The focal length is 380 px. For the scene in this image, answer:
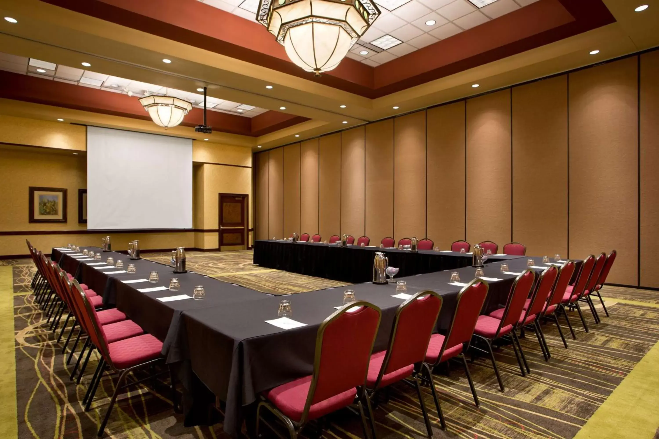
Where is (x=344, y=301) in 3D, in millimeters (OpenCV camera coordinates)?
(112, 589, 2752)

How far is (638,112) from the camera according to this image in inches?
247

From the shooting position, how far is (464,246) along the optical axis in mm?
7324

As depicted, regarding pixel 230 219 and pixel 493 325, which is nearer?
pixel 493 325

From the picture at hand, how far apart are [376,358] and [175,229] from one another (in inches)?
466

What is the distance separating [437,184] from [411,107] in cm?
198

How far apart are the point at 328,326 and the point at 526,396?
2.00 m

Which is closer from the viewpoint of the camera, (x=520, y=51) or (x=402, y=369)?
(x=402, y=369)

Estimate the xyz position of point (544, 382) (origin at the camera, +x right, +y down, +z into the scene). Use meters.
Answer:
(1.68, 1.28, 2.99)

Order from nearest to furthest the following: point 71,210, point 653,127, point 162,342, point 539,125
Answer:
point 162,342
point 653,127
point 539,125
point 71,210

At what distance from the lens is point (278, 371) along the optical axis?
1.95 meters

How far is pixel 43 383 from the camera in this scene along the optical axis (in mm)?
2977

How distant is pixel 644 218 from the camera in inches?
245

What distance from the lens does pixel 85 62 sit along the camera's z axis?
21.7ft

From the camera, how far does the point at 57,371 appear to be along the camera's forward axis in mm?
3229

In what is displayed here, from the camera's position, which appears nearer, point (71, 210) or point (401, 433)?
point (401, 433)

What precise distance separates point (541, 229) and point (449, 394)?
5658 mm

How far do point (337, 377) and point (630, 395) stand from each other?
2.45 meters

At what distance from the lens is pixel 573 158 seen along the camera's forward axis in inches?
274

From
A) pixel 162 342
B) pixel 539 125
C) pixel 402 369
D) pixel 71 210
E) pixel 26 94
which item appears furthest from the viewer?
pixel 71 210

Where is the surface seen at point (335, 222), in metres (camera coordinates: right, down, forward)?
(0.18, 0.08, 11.80)

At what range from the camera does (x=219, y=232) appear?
543 inches

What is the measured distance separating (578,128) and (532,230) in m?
2.01
